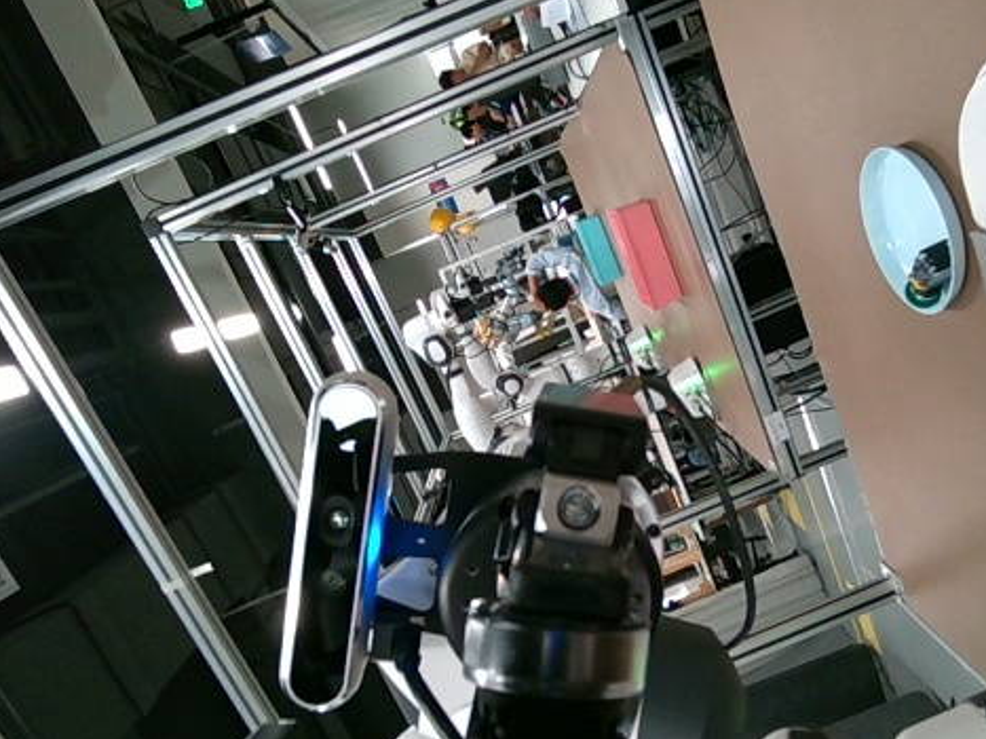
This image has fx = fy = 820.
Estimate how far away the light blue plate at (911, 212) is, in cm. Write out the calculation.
Actual size: about 17.2 cm
Edge pixels: (888, 149), (941, 309)
Size in pixels = sqrt((941 - 888)^2 + (309 - 149)^2) = 169 px
Depth = focal length * actual size / size in pixels = 820 * 17.2 / 169 = 83.5 cm
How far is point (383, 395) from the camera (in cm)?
30.0
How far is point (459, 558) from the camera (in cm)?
31.0
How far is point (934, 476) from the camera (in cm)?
110.5
